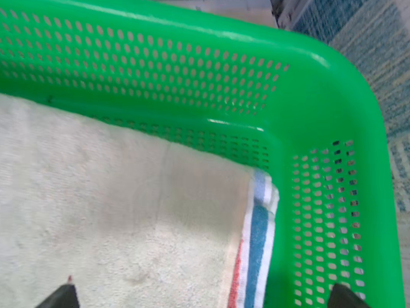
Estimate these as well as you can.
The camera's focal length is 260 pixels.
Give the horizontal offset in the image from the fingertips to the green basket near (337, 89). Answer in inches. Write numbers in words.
Right by four inches.
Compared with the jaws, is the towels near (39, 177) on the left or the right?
Left.
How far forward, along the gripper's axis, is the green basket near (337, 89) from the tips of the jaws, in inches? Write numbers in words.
Five inches.
